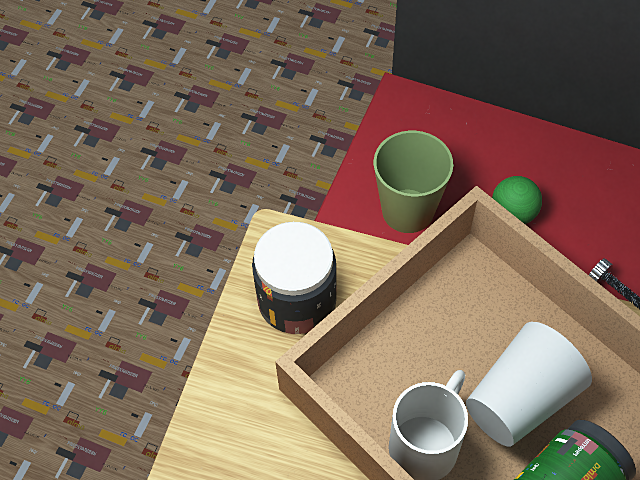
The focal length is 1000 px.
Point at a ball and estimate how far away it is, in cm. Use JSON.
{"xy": [519, 197], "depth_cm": 111.2}
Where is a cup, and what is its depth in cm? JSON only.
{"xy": [528, 384], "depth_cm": 97.0}
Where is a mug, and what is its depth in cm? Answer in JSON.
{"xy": [429, 428], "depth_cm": 102.9}
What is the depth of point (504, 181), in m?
1.13
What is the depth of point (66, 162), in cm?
234.9
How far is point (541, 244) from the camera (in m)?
1.06
